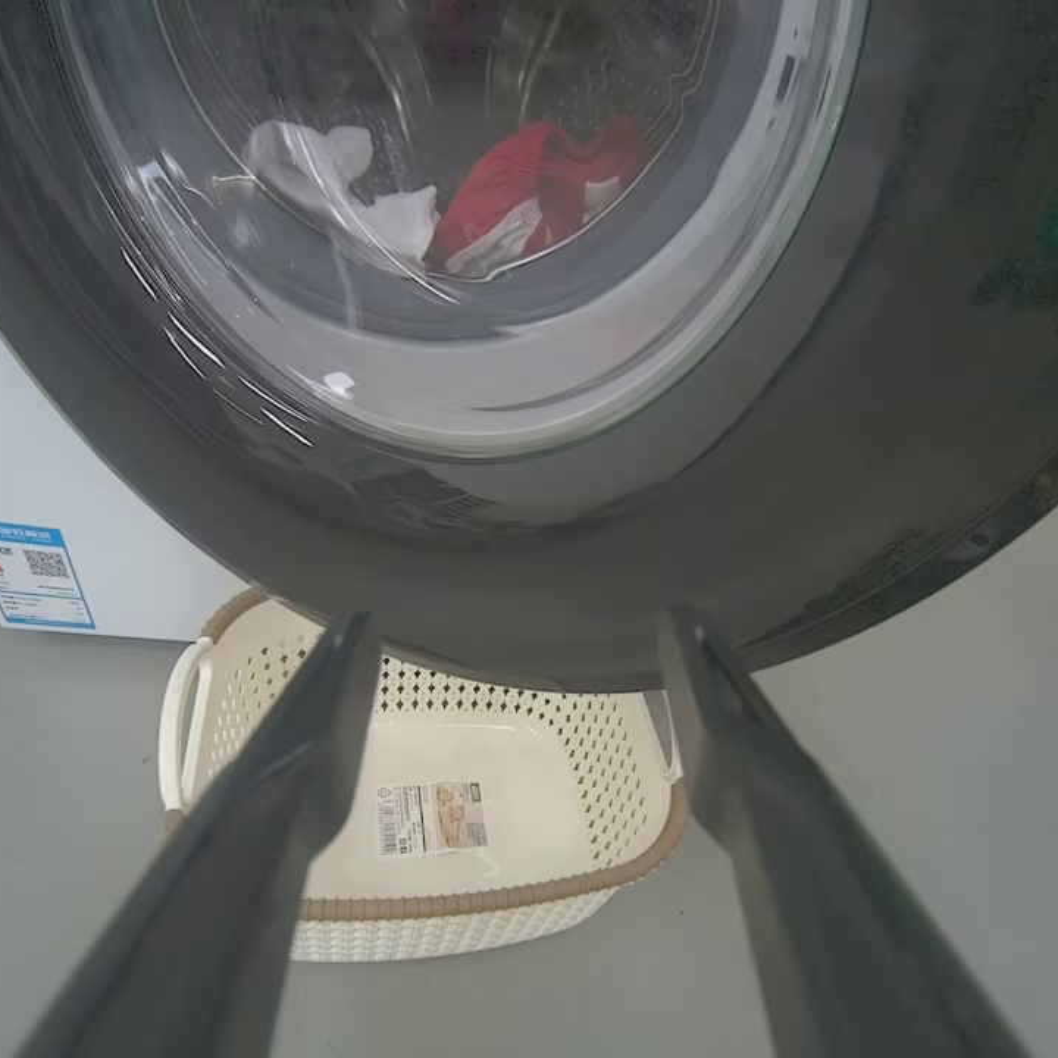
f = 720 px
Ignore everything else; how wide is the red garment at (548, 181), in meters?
It measures about 0.070 m.
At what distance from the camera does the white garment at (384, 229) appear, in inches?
Estimated at 16.8 in.
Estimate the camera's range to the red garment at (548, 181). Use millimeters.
It's about 436 mm away.
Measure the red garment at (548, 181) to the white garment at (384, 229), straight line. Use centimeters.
The distance is about 10.6 cm.
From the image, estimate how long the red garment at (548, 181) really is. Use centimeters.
I'd put the red garment at (548, 181) at 14.3 cm.
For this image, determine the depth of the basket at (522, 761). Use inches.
The basket at (522, 761) sits about 22.5 in away.
